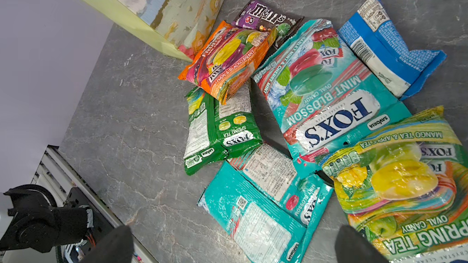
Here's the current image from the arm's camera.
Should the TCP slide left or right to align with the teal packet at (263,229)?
The teal packet at (263,229)? right.
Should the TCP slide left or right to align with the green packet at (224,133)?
The green packet at (224,133)? left.
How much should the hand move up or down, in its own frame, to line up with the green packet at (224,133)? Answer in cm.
Shift 8.5cm down.
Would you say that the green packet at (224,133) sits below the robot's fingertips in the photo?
No.
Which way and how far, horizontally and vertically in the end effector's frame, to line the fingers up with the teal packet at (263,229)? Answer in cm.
You'd move 3.6cm right and 15.5cm down.
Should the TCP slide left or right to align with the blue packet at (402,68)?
The blue packet at (402,68)? right.
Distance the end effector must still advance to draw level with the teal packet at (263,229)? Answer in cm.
The teal packet at (263,229): 12.4cm.
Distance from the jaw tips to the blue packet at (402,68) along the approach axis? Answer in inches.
7.1in forward.
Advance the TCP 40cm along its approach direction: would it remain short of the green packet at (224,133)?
No.
